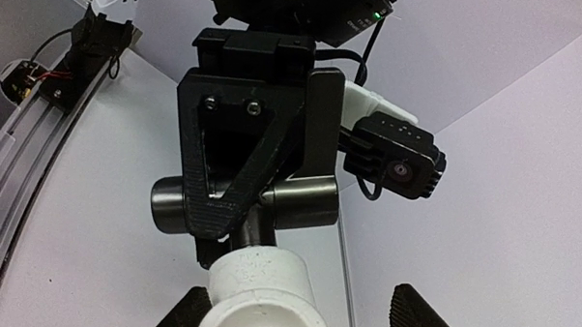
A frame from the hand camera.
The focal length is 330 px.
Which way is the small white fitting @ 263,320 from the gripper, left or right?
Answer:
left
